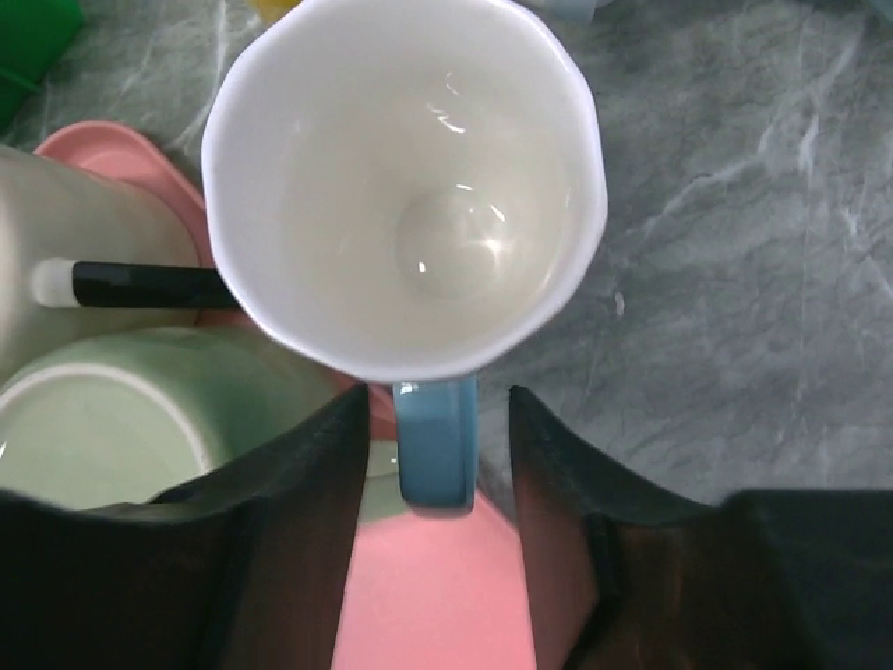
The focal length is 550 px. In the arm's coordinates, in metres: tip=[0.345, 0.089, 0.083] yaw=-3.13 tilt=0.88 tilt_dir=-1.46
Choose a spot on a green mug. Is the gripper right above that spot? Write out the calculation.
Green mug: at (98, 419)
Where the gripper would land: (437, 400)
Offset right in the image ≈ -0.084 m
Offset up in the image ≈ -0.004 m
Image right, in the arm's axes = (cos(yaw), sin(yaw)) = (cos(-3.13), sin(-3.13)) = (-1.000, -0.012)
Image up, in the arm's axes = (-sin(yaw), cos(yaw)) = (0.012, -1.000)
Move = offset right × image right + offset up × image up = -0.084 × (-1.000, -0.012) + (-0.004) × (0.012, -1.000) = (0.084, 0.005) m
New position = tip + move = (0.345, 0.089) + (0.084, 0.005) = (0.429, 0.094) m
Distance to move = √(0.084² + 0.005²) = 0.084 m
Lined up (within 0.02 m)? 0.084 ≥ 0.02, so no
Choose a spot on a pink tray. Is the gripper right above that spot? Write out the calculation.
Pink tray: at (433, 593)
Where the gripper would land: (437, 400)
Offset right in the image ≈ -0.014 m
Offset up in the image ≈ -0.087 m
Image right, in the arm's axes = (cos(yaw), sin(yaw)) = (cos(-3.13), sin(-3.13)) = (-1.000, -0.012)
Image up, in the arm's axes = (-sin(yaw), cos(yaw)) = (0.012, -1.000)
Move = offset right × image right + offset up × image up = -0.014 × (-1.000, -0.012) + (-0.087) × (0.012, -1.000) = (0.013, 0.087) m
New position = tip + move = (0.345, 0.089) + (0.013, 0.087) = (0.358, 0.176) m
Distance to move = √(0.013² + 0.087²) = 0.088 m
Lined up (within 0.02 m)? 0.088 ≥ 0.02, so no
